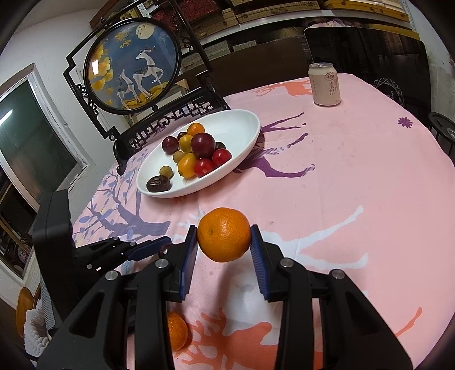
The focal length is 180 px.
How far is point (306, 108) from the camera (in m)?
0.317
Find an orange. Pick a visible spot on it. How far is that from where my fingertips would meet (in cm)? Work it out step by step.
Where the fingertips would meet: at (226, 234), depth ~ 12.9 cm
Orange: at (223, 230), depth ~ 10.8 cm
Forward = object depth - fingertip depth = 10.8 - 12.9 = -2.1 cm
Right of the fingertips ~ -0.2 cm
Down from the fingertips ~ -0.8 cm
Total distance = sqrt(forward**2 + right**2 + down**2) = sqrt((-2.1)**2 + (-0.2)**2 + (-0.8)**2) = 2.3 cm
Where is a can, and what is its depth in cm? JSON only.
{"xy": [323, 75], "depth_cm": 25.2}
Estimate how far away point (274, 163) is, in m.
0.242
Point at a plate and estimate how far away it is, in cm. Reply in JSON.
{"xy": [237, 127], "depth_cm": 33.9}
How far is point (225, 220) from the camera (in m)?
0.111
